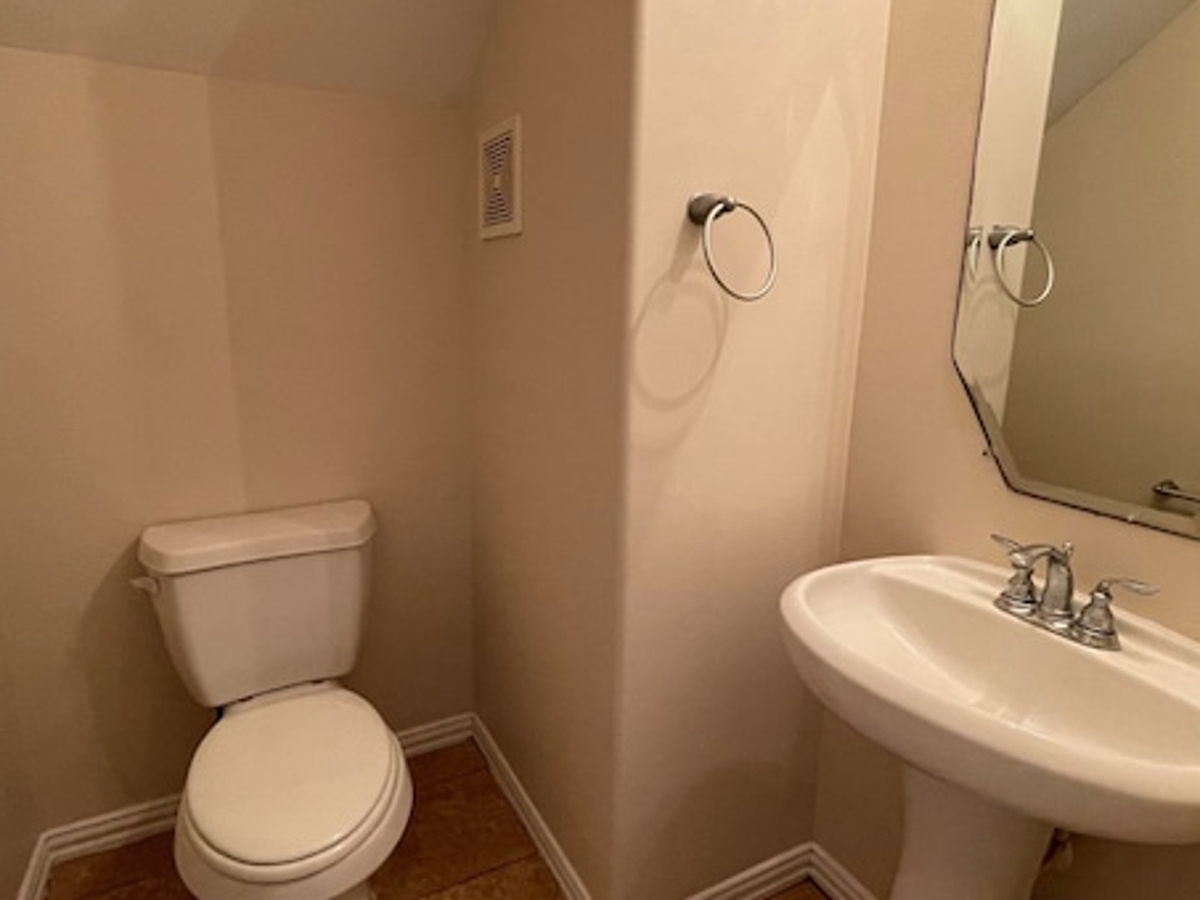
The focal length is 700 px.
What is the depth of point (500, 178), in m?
1.438
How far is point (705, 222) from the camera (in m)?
1.066
